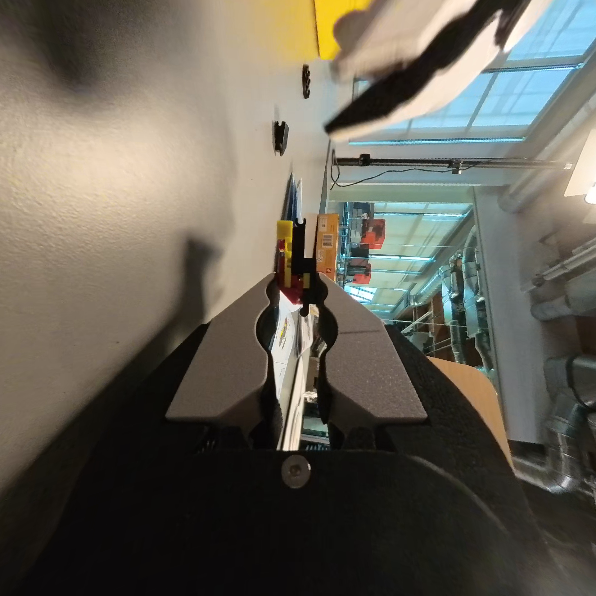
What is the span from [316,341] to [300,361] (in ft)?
3.49

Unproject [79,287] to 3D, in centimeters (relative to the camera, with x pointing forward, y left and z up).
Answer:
(6.3, 5.5, 0.3)

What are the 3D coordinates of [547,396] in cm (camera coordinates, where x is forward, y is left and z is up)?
(234.0, -233.4, -92.2)

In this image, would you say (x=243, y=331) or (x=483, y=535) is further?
(x=243, y=331)

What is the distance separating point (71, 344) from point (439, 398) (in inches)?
3.81

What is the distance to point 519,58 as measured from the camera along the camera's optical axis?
232.2cm

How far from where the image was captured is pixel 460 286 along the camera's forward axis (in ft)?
13.65

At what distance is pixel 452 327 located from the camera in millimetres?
4299

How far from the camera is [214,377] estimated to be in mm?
75

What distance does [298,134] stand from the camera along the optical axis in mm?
294

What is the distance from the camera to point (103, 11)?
2.49 inches

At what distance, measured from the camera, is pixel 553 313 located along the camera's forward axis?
2.36 metres

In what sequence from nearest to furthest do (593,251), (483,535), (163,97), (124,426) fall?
1. (483,535)
2. (124,426)
3. (163,97)
4. (593,251)

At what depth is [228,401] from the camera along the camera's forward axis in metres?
0.07

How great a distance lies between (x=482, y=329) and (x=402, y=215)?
90.32 inches

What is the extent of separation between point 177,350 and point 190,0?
0.13 metres

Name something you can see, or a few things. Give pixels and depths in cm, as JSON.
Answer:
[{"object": "lego model", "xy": [295, 258], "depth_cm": 12.9}]

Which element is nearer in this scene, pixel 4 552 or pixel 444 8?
pixel 4 552
